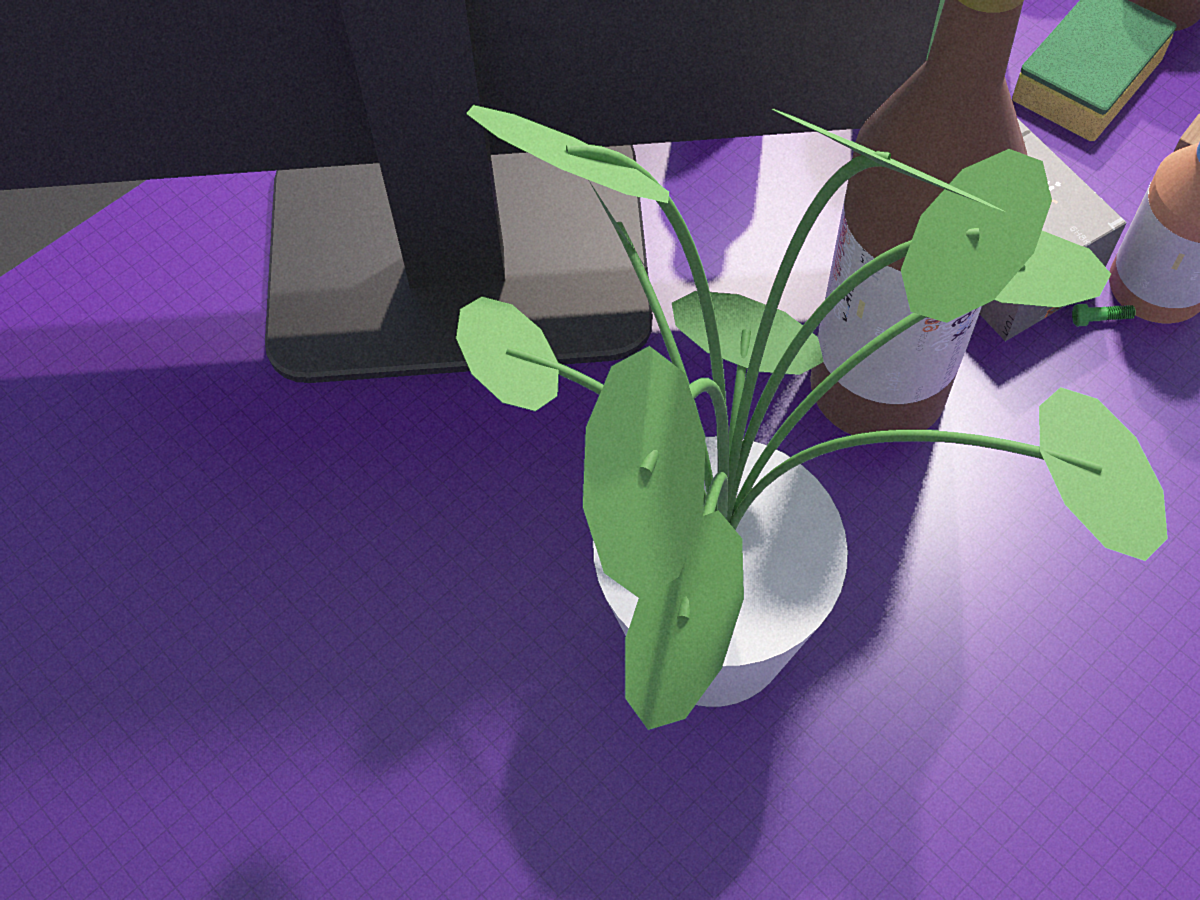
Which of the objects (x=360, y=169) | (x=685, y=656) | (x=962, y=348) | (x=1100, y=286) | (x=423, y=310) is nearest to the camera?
(x=685, y=656)

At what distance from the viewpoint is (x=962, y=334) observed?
68.7 centimetres

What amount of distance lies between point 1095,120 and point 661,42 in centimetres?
30.8

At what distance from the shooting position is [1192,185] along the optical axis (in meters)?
0.717

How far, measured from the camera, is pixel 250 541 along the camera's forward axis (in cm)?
74.3

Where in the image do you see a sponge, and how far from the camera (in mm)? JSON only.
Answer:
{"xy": [1093, 64], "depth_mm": 851}

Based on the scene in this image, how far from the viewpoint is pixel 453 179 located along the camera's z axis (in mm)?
729

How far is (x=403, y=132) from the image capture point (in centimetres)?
69.6

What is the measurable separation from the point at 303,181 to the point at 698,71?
0.269 meters

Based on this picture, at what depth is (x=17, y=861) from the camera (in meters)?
0.664

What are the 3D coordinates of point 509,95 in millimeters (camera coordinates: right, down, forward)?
(-46, -180, 716)

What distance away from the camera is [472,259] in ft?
2.588

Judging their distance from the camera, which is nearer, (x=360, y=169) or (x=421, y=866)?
(x=421, y=866)

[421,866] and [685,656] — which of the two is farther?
[421,866]

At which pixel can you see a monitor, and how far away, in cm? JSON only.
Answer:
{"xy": [434, 158], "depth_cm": 71.4}

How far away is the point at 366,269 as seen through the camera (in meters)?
0.816

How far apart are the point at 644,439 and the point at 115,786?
1.367 ft

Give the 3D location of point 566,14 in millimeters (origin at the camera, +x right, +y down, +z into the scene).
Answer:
(-16, -208, 672)
